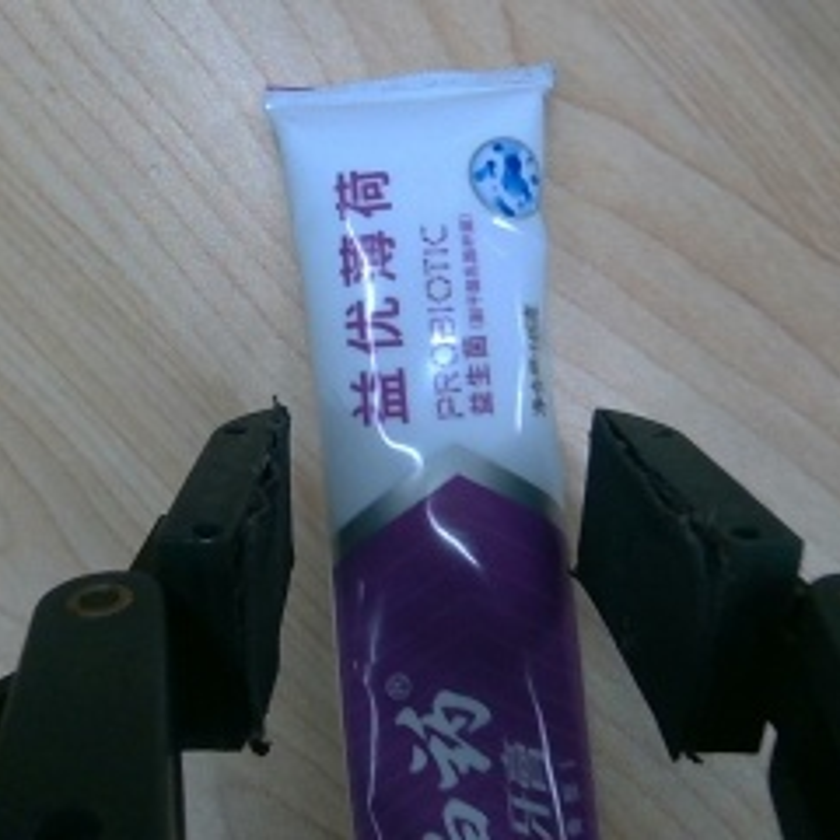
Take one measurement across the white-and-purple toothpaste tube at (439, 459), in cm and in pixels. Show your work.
True size ≈ 3.3 cm
Endpoints: (326, 466), (557, 452)
Size in pixels = √((557 − 326)² + (466 − 452)²) = 231 px
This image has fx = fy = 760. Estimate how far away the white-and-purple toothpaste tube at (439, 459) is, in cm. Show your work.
Depth = focal length × true size ÷ size in pixels = 760 × 3.3 ÷ 231 = 10.9 cm
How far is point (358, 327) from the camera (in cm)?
10.9
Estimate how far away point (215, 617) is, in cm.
7.1
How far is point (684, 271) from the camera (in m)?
0.125
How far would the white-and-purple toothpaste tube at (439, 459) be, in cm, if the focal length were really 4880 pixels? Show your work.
Depth = focal length × true size ÷ size in pixels = 4880 × 3.3 ÷ 231 = 69.7 cm
